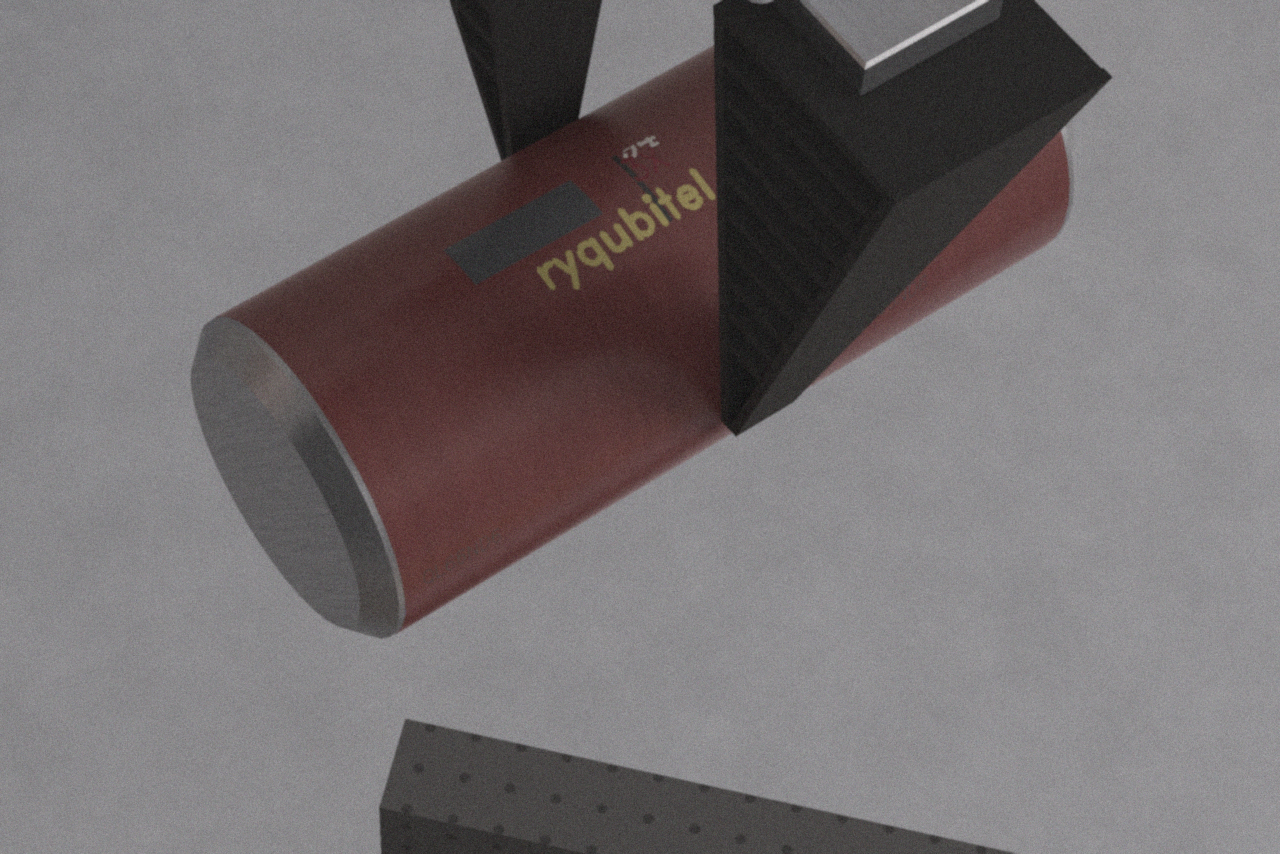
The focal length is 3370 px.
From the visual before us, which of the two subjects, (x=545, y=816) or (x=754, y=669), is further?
(x=754, y=669)

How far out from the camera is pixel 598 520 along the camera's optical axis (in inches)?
80.08

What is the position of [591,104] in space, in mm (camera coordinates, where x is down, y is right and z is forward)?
(-211, -32, 2206)

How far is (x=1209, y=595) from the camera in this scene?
2025mm

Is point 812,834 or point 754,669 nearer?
point 812,834

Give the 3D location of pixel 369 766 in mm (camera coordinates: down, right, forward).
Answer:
(195, -155, 1938)

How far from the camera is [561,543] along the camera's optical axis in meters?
2.02

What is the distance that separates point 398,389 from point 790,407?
1.62 m

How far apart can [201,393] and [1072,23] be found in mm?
1821

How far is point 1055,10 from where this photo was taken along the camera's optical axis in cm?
226.8

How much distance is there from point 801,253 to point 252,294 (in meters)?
1.70

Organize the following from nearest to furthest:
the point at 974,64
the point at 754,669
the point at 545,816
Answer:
the point at 974,64
the point at 545,816
the point at 754,669

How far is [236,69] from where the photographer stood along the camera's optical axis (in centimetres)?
220.8

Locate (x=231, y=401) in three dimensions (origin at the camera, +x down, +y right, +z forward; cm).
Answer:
(-0.4, -5.9, 48.5)

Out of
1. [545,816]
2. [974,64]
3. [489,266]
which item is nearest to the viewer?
[974,64]

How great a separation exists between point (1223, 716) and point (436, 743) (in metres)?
1.38

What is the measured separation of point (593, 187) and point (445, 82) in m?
1.74

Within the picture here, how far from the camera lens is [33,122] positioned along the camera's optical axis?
7.142ft

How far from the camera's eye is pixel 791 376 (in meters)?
0.48

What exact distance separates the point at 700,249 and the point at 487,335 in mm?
35

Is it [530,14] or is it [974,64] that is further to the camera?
[530,14]

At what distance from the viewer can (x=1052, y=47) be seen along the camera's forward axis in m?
0.41

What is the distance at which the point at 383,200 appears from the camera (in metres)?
2.16
